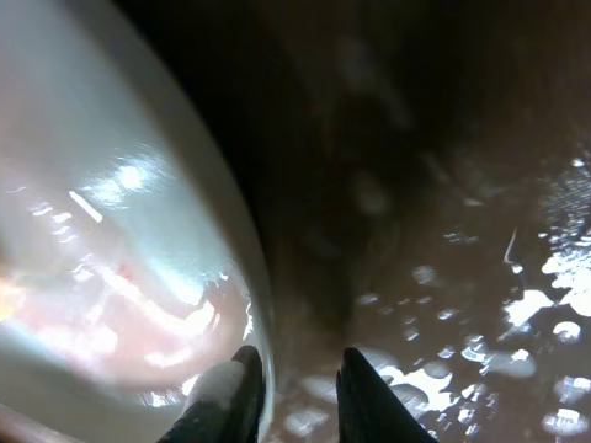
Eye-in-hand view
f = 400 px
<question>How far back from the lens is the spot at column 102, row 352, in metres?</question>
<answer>0.130 metres, roughly.</answer>
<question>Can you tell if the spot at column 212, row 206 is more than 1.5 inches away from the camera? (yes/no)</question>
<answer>Yes.</answer>
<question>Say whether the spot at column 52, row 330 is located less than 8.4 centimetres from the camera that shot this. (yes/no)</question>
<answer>No.</answer>
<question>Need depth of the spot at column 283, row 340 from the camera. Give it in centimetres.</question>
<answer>10.5 centimetres.</answer>
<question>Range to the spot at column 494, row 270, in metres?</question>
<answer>0.074 metres.</answer>
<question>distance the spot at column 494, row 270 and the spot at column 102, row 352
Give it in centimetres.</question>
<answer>Roughly 11.9 centimetres in a straight line.</answer>
